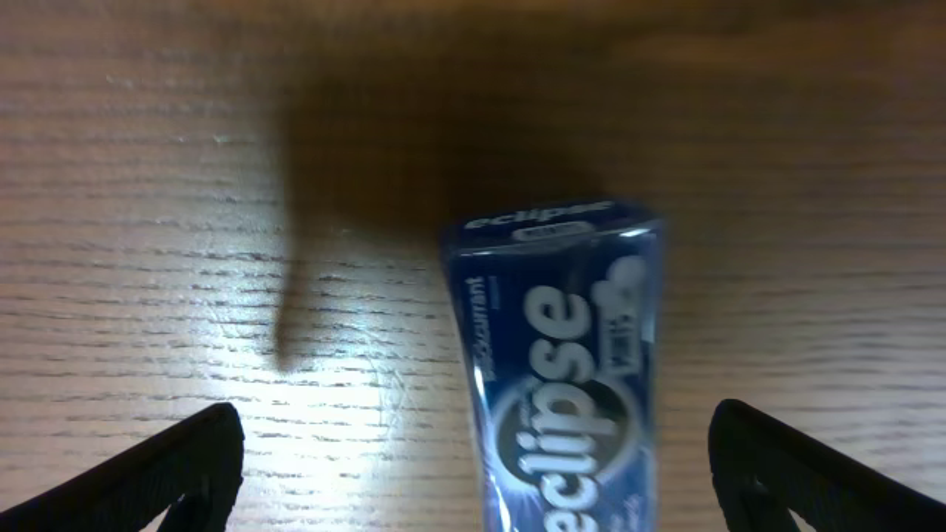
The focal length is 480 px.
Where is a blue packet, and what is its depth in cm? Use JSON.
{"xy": [553, 266], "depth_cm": 8.0}
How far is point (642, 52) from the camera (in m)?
0.09
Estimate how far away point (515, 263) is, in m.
0.08
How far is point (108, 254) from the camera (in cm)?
9.8
